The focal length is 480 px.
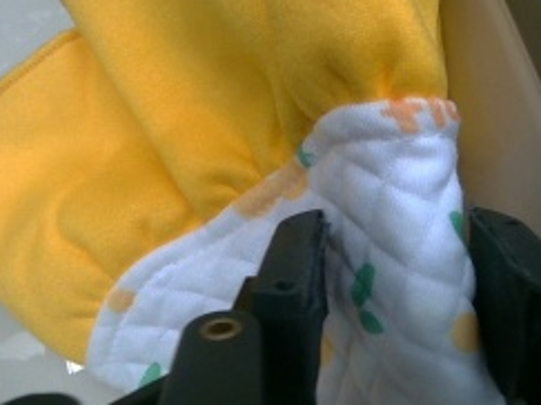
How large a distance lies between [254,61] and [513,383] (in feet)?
0.261

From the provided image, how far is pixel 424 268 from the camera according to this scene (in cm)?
7.7

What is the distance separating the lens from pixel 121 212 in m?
0.134

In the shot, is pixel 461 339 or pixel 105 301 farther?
pixel 105 301

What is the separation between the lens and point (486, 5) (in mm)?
102

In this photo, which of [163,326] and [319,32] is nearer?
[319,32]

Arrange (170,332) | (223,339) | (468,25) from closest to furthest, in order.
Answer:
(223,339), (468,25), (170,332)

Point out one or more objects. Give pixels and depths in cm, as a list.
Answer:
- smooth yellow microfibre cloth [208, 90]: 12.4 cm
- white quilted leaf-print cloth [397, 290]: 8.2 cm

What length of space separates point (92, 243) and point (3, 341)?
6.1 centimetres

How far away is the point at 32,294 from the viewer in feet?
0.462

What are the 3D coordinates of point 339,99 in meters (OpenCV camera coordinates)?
(0.012, -0.018, 0.085)

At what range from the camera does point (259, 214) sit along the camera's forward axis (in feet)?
0.387

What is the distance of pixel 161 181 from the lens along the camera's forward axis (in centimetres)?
13.4

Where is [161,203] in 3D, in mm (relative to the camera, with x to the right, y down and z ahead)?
(-28, 0, 133)

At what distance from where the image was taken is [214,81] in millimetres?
122

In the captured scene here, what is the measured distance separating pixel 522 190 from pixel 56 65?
131mm

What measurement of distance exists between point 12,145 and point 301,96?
10.1cm

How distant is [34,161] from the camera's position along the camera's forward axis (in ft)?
0.495
